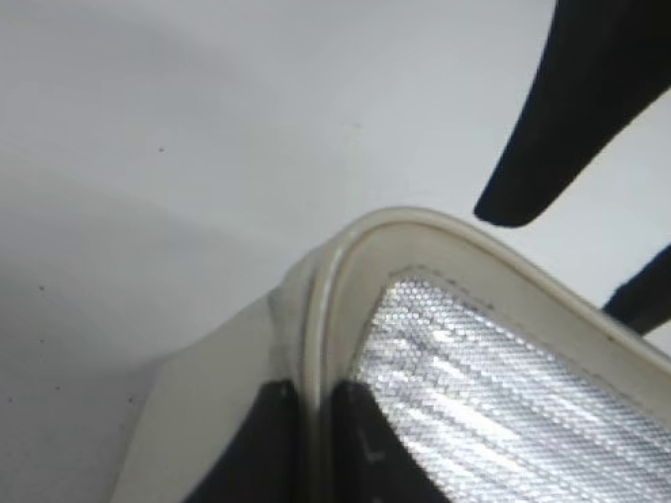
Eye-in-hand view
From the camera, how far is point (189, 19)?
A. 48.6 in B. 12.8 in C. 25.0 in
B

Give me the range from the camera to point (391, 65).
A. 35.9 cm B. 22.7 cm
A

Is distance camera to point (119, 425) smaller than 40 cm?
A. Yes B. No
A

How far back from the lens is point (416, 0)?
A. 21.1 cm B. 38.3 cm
B

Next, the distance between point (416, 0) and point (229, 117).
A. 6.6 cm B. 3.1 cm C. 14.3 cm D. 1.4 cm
C

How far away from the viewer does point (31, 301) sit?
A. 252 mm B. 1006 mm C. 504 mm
A

